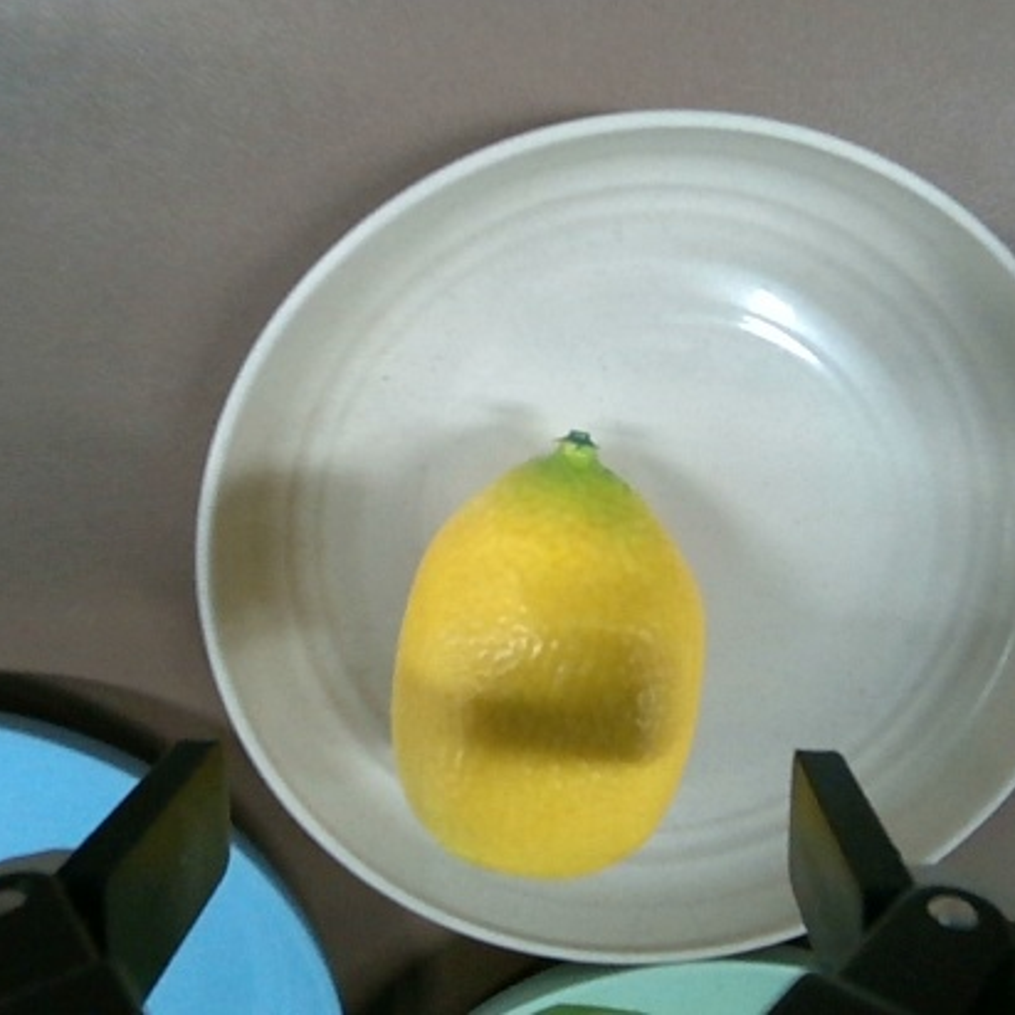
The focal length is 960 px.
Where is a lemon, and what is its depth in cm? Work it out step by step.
Pixel: (549, 663)
Endpoints: (521, 872), (580, 434)
Apparent size = √((580 - 521)² + (872 - 434)²) = 442 px
True size ≈ 8.7 cm
Distance from the camera = focal length · true size / apparent size = 960 · 8.7 / 442 = 18.9 cm
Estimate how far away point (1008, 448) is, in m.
0.210
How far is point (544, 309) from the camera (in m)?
0.207
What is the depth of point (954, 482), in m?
0.218
